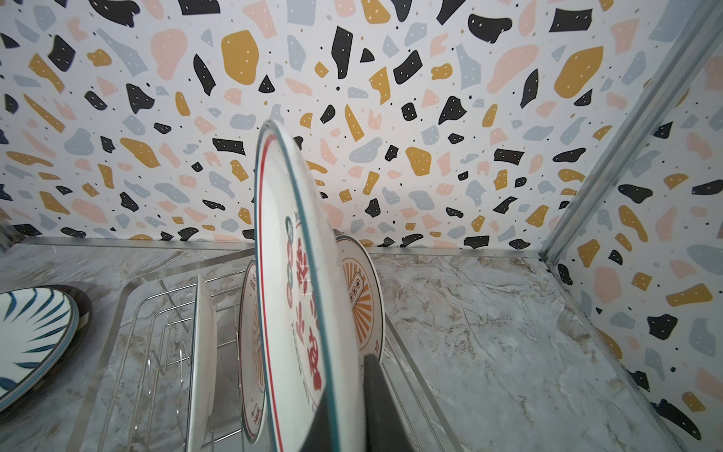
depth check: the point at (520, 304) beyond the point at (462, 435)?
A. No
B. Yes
B

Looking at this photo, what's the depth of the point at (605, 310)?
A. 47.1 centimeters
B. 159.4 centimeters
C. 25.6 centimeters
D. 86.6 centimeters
A

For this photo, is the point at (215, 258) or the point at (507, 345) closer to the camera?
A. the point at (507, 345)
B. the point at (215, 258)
A

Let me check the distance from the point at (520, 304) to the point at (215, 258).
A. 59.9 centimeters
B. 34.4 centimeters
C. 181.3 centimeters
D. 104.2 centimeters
A

